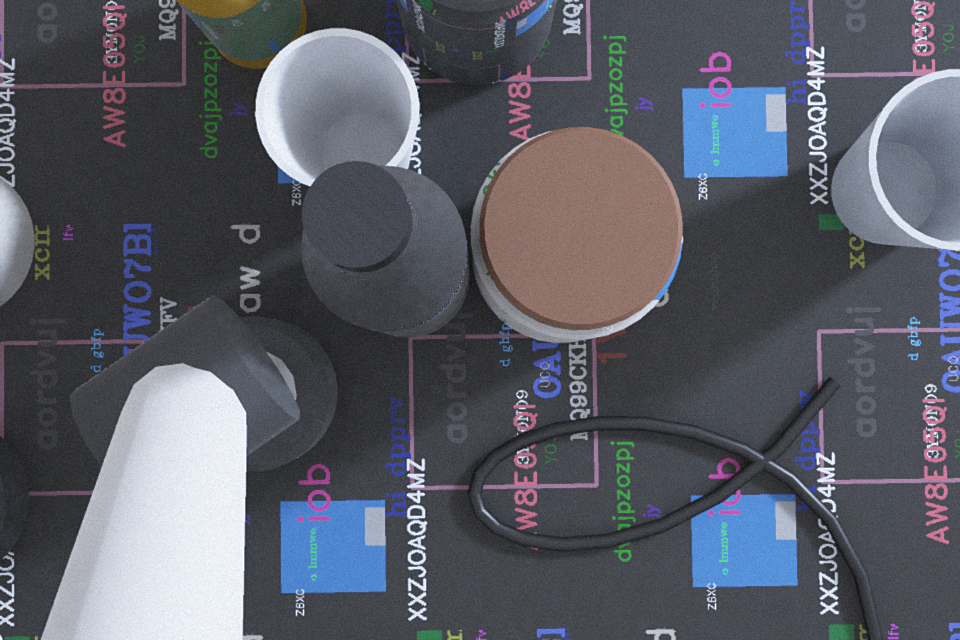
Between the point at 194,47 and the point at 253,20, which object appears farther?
the point at 194,47

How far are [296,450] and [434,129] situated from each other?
0.169 metres

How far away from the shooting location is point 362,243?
312mm

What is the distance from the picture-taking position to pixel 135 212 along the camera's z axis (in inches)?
21.43

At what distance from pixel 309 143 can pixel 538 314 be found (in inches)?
6.30

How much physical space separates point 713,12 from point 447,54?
0.143 metres

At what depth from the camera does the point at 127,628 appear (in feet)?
0.677

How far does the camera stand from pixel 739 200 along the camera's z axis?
1.787 ft

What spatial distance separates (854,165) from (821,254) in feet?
0.213

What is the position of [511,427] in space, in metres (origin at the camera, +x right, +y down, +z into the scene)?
(0.015, 0.052, 0.541)

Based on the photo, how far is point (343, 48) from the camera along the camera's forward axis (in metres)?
0.461

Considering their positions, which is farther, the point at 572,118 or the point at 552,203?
the point at 572,118

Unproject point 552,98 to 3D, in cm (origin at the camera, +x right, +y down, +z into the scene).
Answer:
(3.5, -10.8, 54.6)

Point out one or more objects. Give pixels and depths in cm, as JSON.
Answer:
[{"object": "jar", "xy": [575, 235], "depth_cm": 42.6}]

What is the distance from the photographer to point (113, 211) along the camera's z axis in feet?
1.786

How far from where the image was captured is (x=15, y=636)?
53.7 centimetres

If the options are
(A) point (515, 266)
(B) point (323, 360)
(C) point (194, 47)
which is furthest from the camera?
(C) point (194, 47)

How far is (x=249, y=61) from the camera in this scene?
53.4 centimetres
